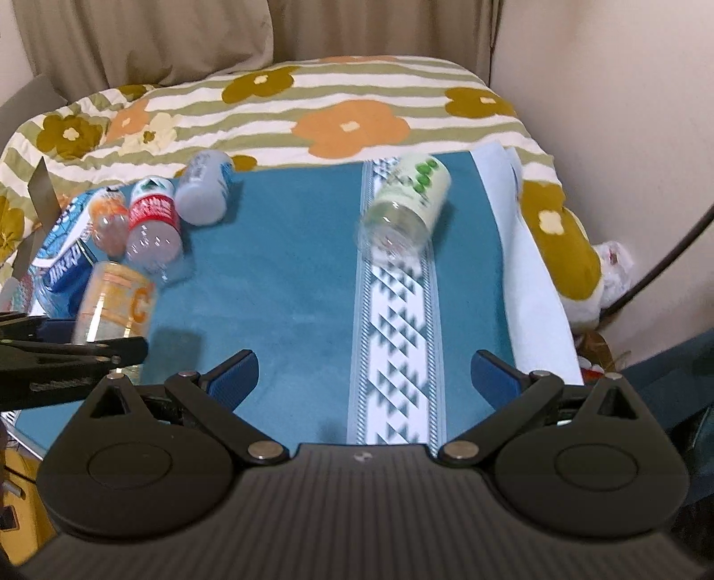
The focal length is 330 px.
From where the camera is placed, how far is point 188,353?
0.259 metres

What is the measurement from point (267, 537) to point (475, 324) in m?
0.254

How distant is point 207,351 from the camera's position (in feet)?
0.855

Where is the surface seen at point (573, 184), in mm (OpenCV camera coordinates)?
(589, -250, 773)

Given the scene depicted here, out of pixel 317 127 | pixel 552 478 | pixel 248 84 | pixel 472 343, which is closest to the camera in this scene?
pixel 552 478

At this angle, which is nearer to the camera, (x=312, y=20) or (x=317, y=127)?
(x=317, y=127)

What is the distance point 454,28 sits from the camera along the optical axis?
3.543 ft

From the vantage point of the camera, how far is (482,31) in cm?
101.2

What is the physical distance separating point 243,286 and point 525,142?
0.683 m

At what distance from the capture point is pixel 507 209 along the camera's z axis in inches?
12.10

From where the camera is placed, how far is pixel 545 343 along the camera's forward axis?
19.9cm

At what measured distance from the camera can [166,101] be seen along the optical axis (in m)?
0.963

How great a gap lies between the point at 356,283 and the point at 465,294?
0.317 ft

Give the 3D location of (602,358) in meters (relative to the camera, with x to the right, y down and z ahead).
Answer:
(0.572, 0.203, 0.625)

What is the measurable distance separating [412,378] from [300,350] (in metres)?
0.091

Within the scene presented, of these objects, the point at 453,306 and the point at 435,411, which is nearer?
the point at 435,411

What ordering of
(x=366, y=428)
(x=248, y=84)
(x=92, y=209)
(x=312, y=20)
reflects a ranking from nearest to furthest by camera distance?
1. (x=366, y=428)
2. (x=92, y=209)
3. (x=248, y=84)
4. (x=312, y=20)

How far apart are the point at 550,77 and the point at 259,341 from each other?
104.8 cm

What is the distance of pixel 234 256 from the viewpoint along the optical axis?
1.047 ft

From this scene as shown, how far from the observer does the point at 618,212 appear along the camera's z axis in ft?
1.972

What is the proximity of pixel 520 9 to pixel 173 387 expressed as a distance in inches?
51.93

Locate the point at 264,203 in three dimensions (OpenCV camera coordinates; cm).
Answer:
(-11.1, -8.0, 36.1)

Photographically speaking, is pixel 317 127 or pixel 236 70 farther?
pixel 236 70
